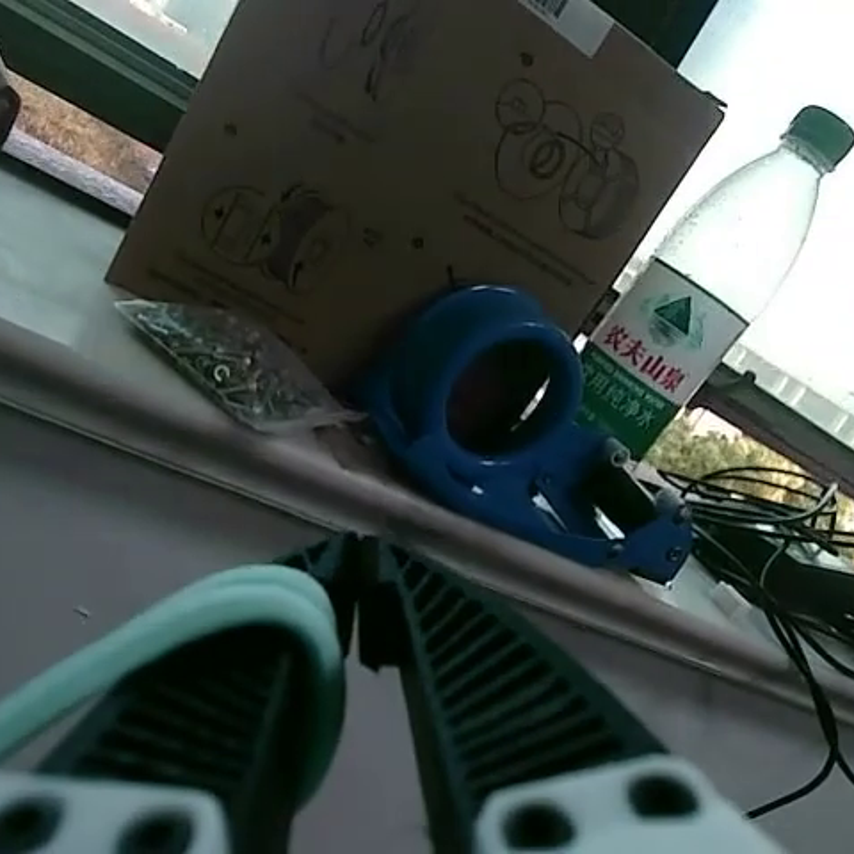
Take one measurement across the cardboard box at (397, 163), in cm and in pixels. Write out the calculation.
Real span ≈ 20.8 cm
Edge pixels: (206, 72), (619, 270)
Span in pixels = √((619 - 206)² + (270 - 72)²) = 458 px
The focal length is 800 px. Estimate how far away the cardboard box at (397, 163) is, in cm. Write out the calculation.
Distance = focal length × real span / span in pixels = 800 × 20.8 / 458 = 36.3 cm
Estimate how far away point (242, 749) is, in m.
0.087
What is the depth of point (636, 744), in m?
0.086
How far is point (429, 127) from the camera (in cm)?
34.5
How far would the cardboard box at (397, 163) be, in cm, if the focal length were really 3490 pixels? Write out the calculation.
Distance = focal length × real span / span in pixels = 3490 × 20.8 / 458 = 158.5 cm
